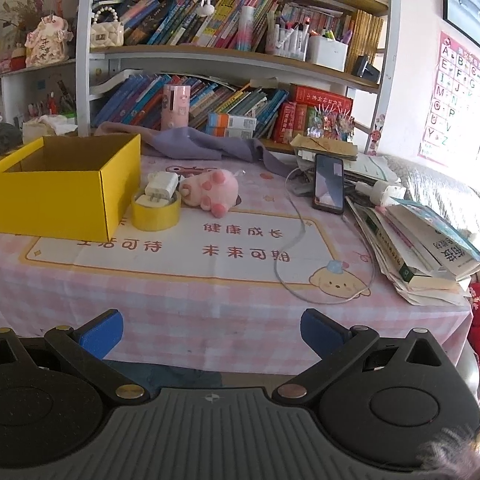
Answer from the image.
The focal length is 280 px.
### Hit the dark phone sideways toward the nearest side edge of the frame. Which way is that, left or right?
right

### Would someone who claims the yellow box located at (60, 187) lies left of the image centre be mistaken?
no

